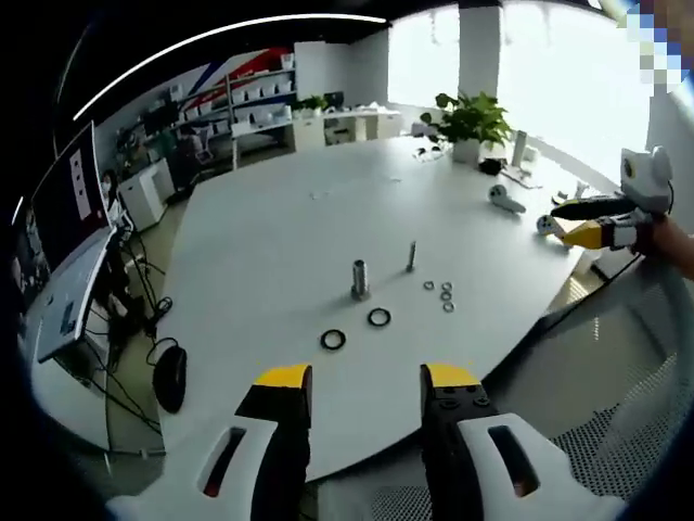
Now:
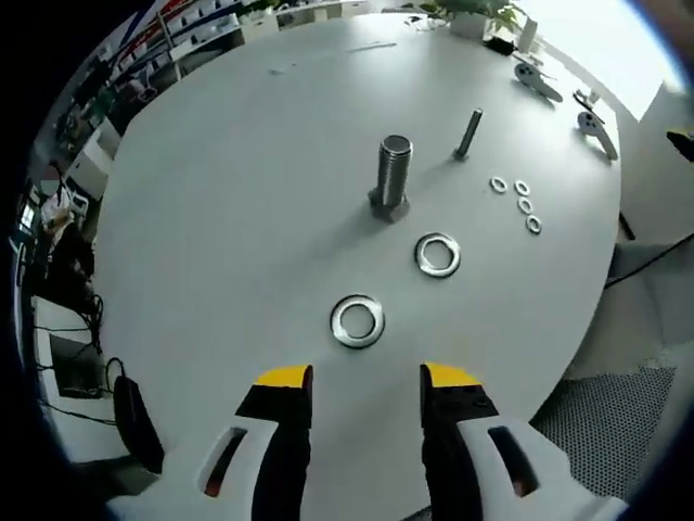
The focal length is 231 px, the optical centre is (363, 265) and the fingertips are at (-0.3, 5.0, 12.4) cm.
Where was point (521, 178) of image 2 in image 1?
[449, 280]
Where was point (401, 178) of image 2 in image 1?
[362, 280]
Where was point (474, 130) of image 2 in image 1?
[413, 254]
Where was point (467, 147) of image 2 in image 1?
[412, 263]
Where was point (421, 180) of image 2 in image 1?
[381, 282]
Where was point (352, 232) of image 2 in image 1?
[339, 303]
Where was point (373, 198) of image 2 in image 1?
[352, 288]
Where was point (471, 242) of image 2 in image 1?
[403, 313]
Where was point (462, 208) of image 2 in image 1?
[401, 297]
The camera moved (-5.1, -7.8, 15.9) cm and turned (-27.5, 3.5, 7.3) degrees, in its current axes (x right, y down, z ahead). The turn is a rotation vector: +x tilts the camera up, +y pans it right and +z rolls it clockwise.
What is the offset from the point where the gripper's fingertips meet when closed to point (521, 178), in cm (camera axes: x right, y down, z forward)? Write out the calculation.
In image 1: (449, 280)
Lens distortion: too large to triangulate
Depth ≈ 19.3 cm
Right of the camera ≈ 17.0 cm
Down from the camera ≈ -9.3 cm
From the fingertips = (right, down, depth) - fingertips = (17.0, -9.3, 19.3) - (-0.3, 5.0, 12.4) = (17.3, -14.3, 6.9) cm
Between the fingers? no
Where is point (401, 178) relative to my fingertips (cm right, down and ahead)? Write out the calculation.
In image 1: (362, 280)
Lens distortion: small
With the camera's turn undone = (362, 280) rotated by (27.5, -3.5, -7.3) degrees = (341, 164)
Disparity in x = 341 - 401 = -60 px
Pixels from centre = 341 - 363 = -22 px
Depth = (focal length × move right - pixels from centre × move ahead) / disparity = (231 × (-5.1) - (-22) × 15.9) / (-60) = (-1178.1 - (-349.8)) / (-60) = -828.3 / (-60) = 13.8 cm
Right of the camera ≈ 2.4 cm
Down from the camera ≈ -5.5 cm
From the fingertips = (right, down, depth) - fingertips = (2.4, -5.5, 13.8) - (-0.3, 5.0, 12.4) = (2.7, -10.5, 1.4) cm
Between the fingers? no
